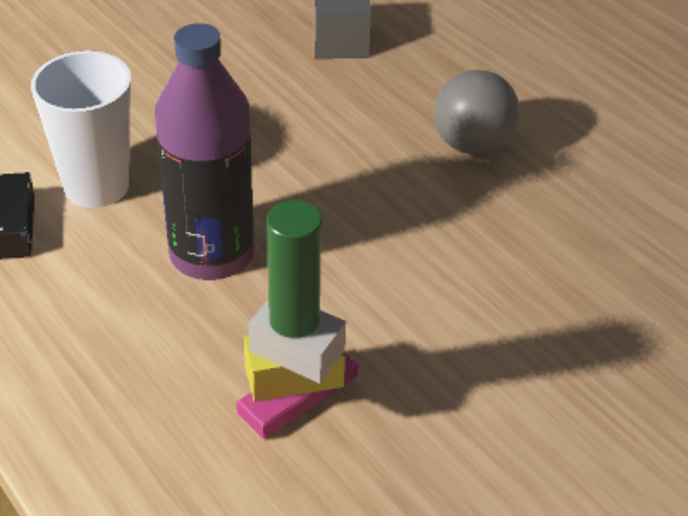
The camera is separated from the cylinder at x=294, y=267 by 28 in.
The camera is separated from the spot at x=159, y=128 by 32 in.
The camera is separated from the bottle at x=205, y=160 by 32 in.
The camera is separated from the ball at x=477, y=112 by 38 in.
The camera is separated from the spot at x=453, y=28 by 45 in.
